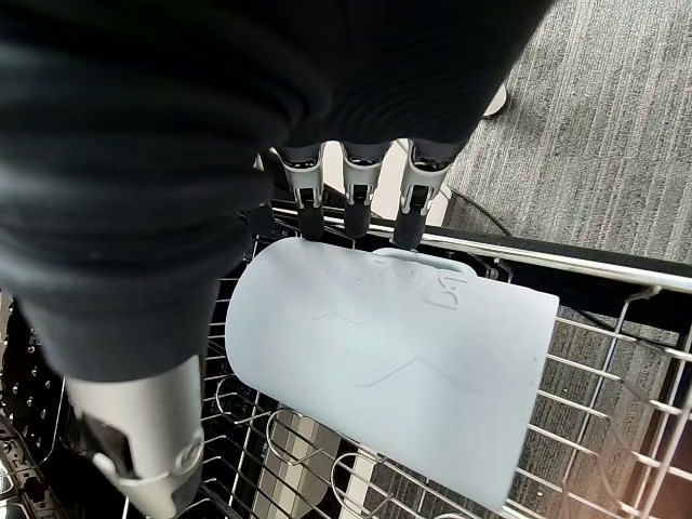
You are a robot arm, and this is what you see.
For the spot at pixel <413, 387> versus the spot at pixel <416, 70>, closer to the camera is the spot at pixel <416, 70>.
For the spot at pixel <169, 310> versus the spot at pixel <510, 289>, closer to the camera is the spot at pixel <169, 310>.
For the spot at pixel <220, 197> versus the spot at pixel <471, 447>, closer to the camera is the spot at pixel <220, 197>.
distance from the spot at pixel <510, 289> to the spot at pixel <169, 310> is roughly 11.4 cm
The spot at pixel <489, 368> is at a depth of 11.2 cm.
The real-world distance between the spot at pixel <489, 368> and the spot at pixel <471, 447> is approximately 2.6 cm.
